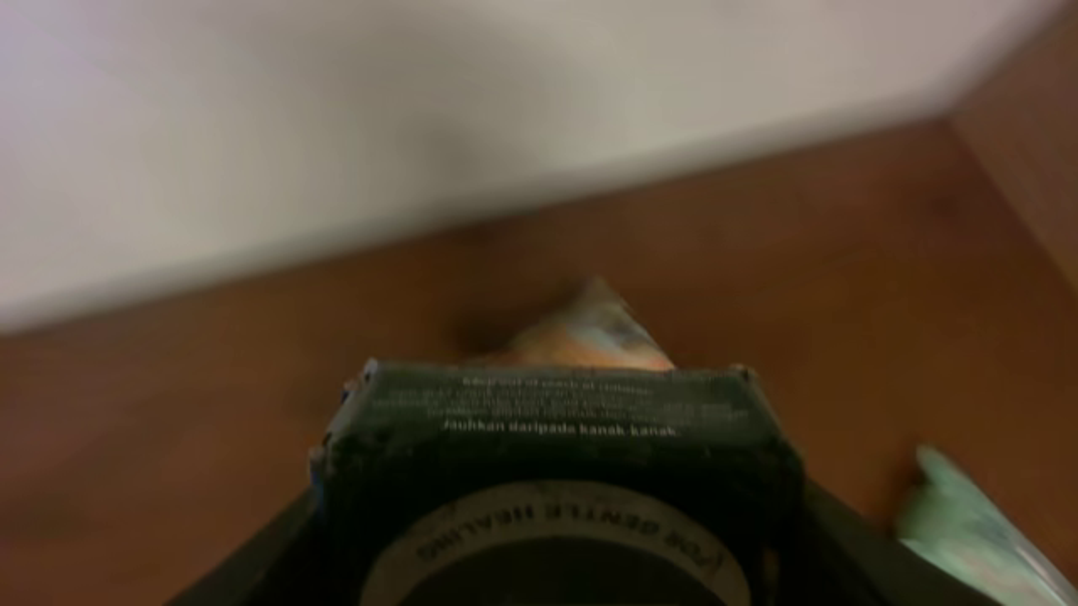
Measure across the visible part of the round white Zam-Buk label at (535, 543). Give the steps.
Real size ≈ 4.1 cm
Edges: (393, 543), (721, 543)
Size in the image = 721 - 393 = 328 px
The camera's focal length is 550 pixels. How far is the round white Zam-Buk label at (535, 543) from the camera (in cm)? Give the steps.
Distance from the camera = focal length · real size / size in the image = 550 · 4.1 / 328 = 6.9 cm
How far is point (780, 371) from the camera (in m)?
0.349
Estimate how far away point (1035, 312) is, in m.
0.401
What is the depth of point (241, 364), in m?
0.296
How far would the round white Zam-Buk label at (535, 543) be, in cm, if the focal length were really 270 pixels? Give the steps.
Distance from the camera = focal length · real size / size in the image = 270 · 4.1 / 328 = 3.4 cm
